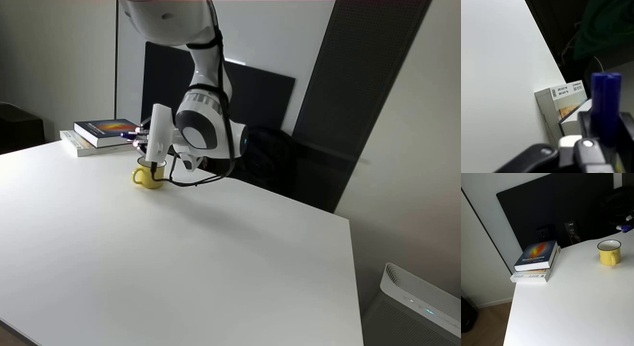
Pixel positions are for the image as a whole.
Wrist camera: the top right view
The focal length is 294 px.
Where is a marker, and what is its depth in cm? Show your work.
Pixel: (607, 102)
Endpoints: (591, 109), (618, 109)
Span in the image = 618 - 591 = 27 px
Actual span ~ 1.4 cm
Distance = focal length * actual span / span in the image = 294 * 1.4 / 27 = 15.2 cm
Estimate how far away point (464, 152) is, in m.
0.351
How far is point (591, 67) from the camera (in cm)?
242.0
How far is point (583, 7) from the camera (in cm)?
283.1
